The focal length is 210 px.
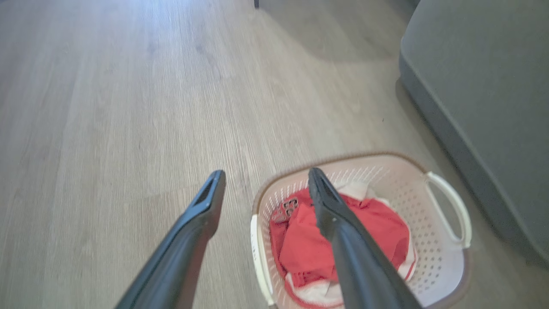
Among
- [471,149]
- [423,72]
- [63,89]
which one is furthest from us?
[63,89]

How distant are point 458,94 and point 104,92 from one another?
3.056ft

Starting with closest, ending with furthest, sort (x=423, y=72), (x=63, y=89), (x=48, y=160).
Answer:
(x=423, y=72)
(x=48, y=160)
(x=63, y=89)

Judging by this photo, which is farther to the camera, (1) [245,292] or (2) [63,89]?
(2) [63,89]

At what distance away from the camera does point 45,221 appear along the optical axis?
48.6 centimetres

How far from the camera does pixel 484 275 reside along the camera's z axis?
39.2cm

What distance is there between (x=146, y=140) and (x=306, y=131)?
0.437m

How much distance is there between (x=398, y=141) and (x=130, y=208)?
2.226 ft

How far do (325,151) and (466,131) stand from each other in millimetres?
277

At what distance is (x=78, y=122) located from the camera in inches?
23.98

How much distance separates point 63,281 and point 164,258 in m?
0.609

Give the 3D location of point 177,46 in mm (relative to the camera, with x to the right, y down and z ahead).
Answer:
(-336, -356, 730)

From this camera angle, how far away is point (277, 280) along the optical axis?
1.107ft

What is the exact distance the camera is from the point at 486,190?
379 millimetres

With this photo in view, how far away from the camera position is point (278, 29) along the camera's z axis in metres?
0.741

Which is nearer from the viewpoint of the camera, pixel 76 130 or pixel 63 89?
pixel 76 130

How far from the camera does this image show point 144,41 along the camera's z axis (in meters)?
0.750

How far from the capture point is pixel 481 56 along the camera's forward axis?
13.08 inches

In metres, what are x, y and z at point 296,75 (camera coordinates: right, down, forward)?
(0.069, -0.221, 0.643)

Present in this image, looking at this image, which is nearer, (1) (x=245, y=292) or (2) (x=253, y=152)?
(1) (x=245, y=292)

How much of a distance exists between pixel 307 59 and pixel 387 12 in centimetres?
39.4

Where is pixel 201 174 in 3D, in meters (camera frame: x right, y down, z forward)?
(-0.178, 0.067, 0.518)

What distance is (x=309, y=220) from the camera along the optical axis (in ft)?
1.204
